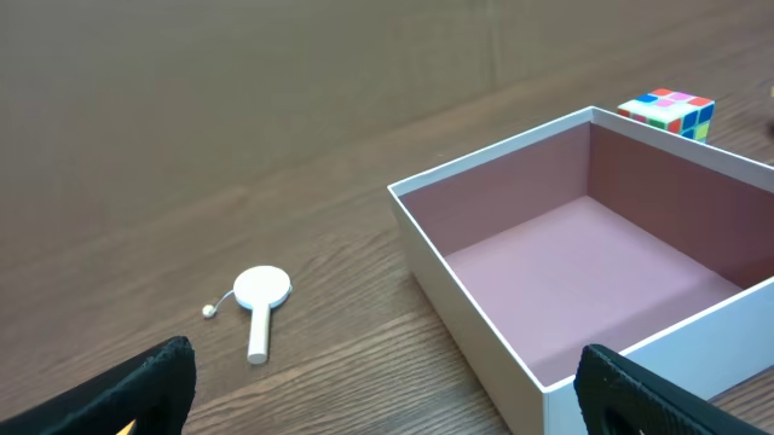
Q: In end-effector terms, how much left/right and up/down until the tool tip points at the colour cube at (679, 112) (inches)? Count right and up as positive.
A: +10.4, +0.1
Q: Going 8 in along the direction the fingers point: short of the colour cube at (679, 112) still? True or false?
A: True
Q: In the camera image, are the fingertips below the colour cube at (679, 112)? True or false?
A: True
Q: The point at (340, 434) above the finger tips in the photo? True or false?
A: False
